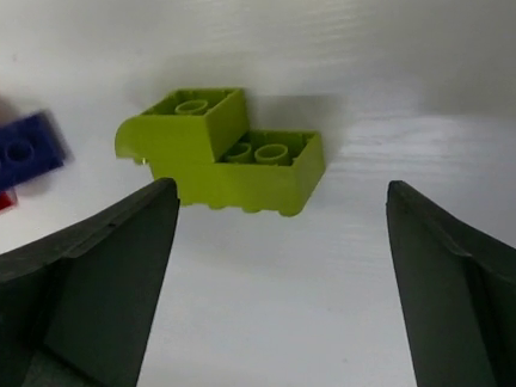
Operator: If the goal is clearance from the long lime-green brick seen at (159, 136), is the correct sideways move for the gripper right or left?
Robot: Right.
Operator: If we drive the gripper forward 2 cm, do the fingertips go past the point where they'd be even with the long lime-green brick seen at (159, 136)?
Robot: No.
